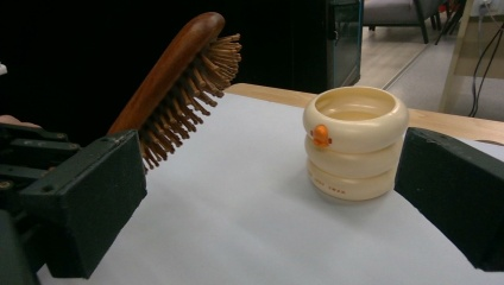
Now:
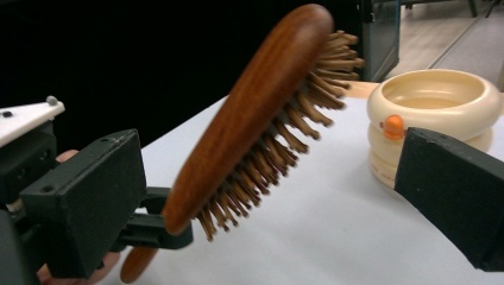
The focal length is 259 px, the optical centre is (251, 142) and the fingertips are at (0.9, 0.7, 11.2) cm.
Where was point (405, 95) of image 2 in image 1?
[338, 108]
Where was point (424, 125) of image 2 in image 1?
[347, 134]
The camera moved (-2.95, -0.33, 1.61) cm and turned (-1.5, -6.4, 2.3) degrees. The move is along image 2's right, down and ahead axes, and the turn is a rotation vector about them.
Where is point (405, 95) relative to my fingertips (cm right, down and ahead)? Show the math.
Match in image 1: (338, 108)
Lens distortion: small
Corrected for the turn = (338, 108) rotated by (1.5, 6.4, -2.3) degrees = (370, 95)
Disparity in x = 370 - 405 = -35 px
Pixels from centre = 370 - 251 = 119 px
Depth = (focal length * move right - pixels from centre * move ahead) / disparity = (259 * (-2.95) - 119 * 1.61) / (-35) = (-764.05 - 191.59) / (-35) = -955.64 / (-35) = 27.3 cm
Right of the camera ~ 16.4 cm
Down from the camera ~ -4.9 cm
Offset = (right, down, depth) - fingertips = (16.4, -4.9, 27.3) - (0.9, 0.7, 11.2) = (15.5, -5.6, 16.1) cm
Would the fingertips close on that exact spot? no
